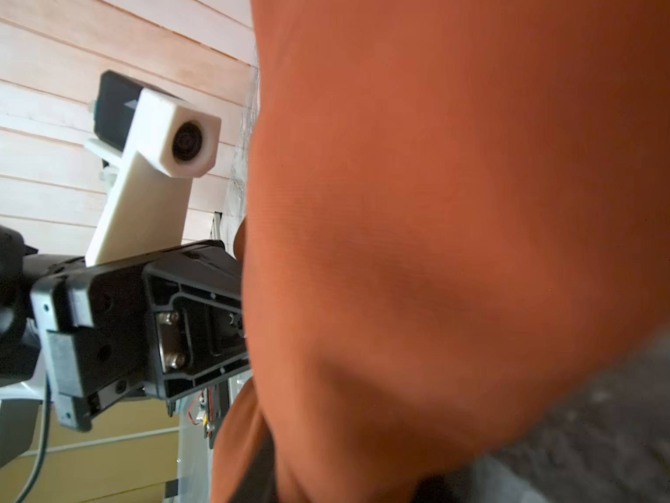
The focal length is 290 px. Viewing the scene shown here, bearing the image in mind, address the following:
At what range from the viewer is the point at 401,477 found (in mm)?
65

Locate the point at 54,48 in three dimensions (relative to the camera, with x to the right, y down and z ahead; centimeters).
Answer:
(-37.7, -25.5, 40.7)

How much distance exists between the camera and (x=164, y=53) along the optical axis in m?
0.441

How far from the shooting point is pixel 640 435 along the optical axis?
0.046 meters

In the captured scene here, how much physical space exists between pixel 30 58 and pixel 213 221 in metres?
0.315

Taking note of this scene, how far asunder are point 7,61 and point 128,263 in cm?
48.7

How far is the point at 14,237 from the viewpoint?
0.156 metres

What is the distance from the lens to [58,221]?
525 millimetres

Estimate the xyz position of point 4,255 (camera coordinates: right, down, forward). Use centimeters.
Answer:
(-16.2, 0.2, 15.1)

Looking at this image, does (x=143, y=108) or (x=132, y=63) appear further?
(x=132, y=63)

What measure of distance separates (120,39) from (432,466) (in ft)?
1.896

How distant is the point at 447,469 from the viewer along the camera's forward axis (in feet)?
0.229

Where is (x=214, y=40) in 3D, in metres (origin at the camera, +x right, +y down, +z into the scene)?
(-0.182, -0.299, 0.448)

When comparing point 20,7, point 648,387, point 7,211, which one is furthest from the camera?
point 7,211

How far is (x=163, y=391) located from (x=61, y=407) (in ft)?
0.115

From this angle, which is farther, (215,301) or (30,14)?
(30,14)

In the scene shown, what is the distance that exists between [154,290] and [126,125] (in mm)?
69

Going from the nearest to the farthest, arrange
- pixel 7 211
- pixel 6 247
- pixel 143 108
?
pixel 143 108 < pixel 6 247 < pixel 7 211

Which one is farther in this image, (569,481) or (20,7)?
(20,7)

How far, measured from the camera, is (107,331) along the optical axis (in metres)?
0.127

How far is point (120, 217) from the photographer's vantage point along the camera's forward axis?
144 millimetres

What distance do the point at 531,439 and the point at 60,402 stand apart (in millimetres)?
164

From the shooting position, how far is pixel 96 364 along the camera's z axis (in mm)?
124
